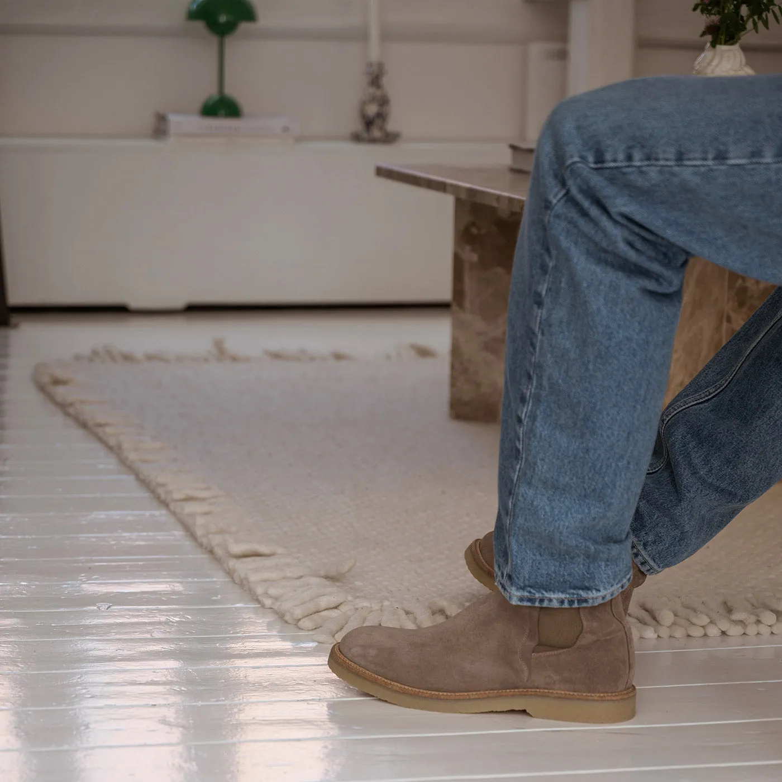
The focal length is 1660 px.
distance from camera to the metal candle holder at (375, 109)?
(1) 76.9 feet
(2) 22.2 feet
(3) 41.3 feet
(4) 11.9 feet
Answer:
4
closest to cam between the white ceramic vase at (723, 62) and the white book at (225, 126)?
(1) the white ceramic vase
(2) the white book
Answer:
1
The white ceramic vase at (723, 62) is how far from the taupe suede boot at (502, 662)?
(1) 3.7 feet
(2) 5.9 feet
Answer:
1
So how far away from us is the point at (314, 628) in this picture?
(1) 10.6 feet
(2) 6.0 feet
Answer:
2
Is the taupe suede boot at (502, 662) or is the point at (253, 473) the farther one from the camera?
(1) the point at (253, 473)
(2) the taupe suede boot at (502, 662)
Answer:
1
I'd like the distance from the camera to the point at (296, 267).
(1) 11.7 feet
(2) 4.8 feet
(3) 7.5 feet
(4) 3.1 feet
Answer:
1
